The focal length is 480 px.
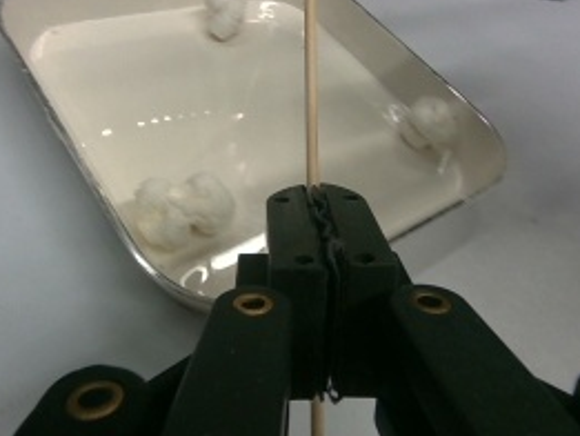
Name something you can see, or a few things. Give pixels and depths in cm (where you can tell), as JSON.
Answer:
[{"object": "thin wooden stick", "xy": [310, 67]}, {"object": "glossy square tray", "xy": [123, 147], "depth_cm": 15.4}]

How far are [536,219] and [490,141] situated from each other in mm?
38

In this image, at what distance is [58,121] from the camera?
13.1 cm

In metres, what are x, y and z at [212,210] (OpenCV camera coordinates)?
(-0.023, -0.002, 0.141)

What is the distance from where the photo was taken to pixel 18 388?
0.350 ft

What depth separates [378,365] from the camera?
0.246 feet

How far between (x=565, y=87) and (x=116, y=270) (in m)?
0.27

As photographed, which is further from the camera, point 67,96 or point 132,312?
point 67,96

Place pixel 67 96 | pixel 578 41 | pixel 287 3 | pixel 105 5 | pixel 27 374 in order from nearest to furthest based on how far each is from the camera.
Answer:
pixel 27 374
pixel 67 96
pixel 105 5
pixel 287 3
pixel 578 41

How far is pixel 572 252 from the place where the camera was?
0.19 m

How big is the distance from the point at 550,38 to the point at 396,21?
0.12 metres

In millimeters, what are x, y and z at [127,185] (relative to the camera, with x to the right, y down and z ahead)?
(-50, -10, 146)

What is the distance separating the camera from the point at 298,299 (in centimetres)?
7.4

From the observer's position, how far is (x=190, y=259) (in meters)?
0.14

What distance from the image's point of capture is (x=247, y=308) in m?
0.07

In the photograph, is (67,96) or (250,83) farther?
(250,83)

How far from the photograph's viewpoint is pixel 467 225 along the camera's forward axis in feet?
0.60

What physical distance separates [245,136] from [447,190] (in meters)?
0.08
